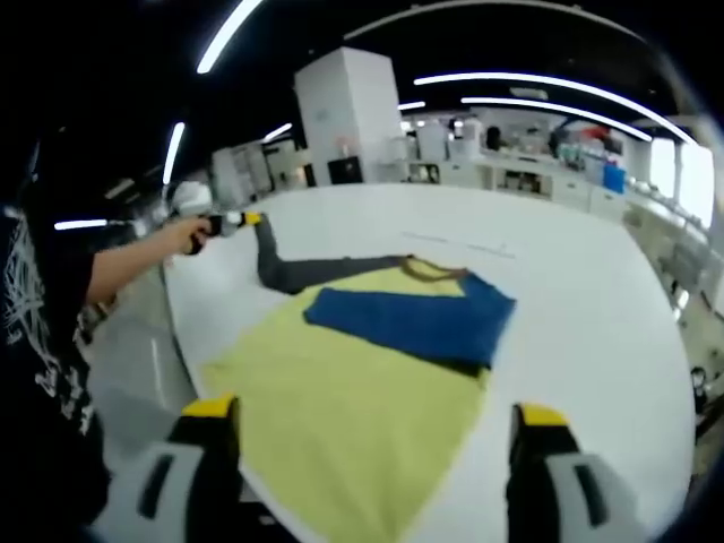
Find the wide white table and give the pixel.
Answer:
(588, 294)

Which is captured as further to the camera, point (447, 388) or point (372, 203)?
point (372, 203)

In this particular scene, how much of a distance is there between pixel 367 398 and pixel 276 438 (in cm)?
11.6

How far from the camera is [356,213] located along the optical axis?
33.36 inches

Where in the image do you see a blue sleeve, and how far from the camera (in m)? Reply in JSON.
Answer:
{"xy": [413, 322], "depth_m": 0.331}

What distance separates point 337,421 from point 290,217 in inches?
37.60

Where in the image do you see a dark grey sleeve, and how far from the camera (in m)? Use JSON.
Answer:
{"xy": [304, 270], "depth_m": 0.524}

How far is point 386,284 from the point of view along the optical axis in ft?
1.40

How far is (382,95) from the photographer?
245.6 centimetres

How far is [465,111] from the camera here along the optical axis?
462.9 cm

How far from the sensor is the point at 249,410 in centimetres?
24.9

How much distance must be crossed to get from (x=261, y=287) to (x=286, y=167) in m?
6.35

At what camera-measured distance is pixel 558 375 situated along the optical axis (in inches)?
8.41

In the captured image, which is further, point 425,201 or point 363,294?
point 425,201

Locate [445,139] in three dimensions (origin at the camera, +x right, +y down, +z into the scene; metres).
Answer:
(0.778, -1.616, 2.040)

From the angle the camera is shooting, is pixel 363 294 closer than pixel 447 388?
No

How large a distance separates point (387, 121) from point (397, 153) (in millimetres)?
783

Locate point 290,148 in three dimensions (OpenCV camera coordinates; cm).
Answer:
(-215.8, -384.4, 522.2)

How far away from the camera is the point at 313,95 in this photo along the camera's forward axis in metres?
2.33

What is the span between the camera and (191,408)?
0.245 feet

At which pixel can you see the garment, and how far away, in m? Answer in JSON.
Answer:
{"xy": [362, 396], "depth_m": 0.253}
